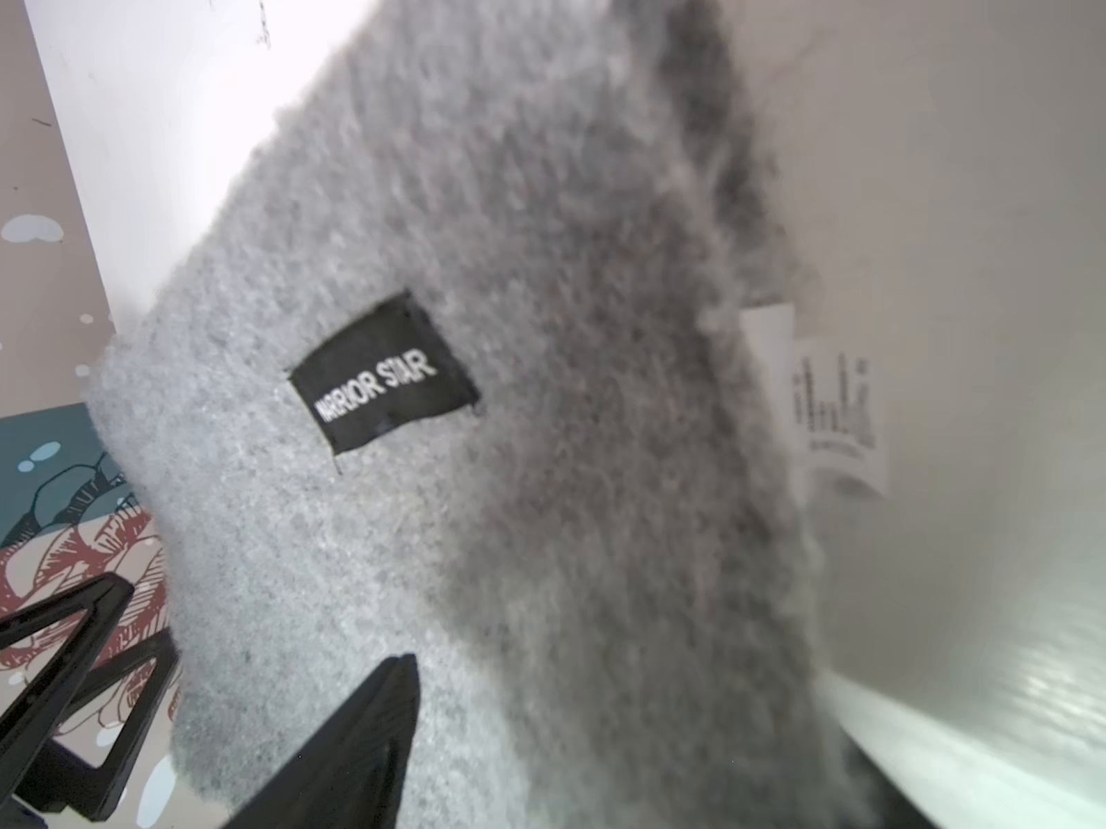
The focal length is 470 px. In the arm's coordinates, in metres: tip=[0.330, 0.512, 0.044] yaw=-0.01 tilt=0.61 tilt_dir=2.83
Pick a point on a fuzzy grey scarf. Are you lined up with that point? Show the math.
Fuzzy grey scarf: pixel (509, 163)
Spot straight below the gripper: (639, 598)
Error right in the picture: about -0.007 m
Error up in the picture: about 0.089 m
Picture right, in the arm's axes = (cos(yaw), sin(yaw)) = (cos(-0.01), sin(-0.01)) = (1.000, -0.010)
Picture up, in the arm's axes = (-sin(yaw), cos(yaw)) = (0.010, 1.000)
Move = error right * picture right + error up * picture up = -0.007 * (1.000, -0.010) + 0.089 * (0.010, 1.000) = (-0.006, 0.089) m
New position = tip + move = (0.330, 0.512) + (-0.006, 0.089) = (0.324, 0.601) m
Distance to move = sqrt((-0.006)^2 + 0.089^2) = 0.089 m
Lined up (within 0.02 m)? 0.089 >= 0.02, so no
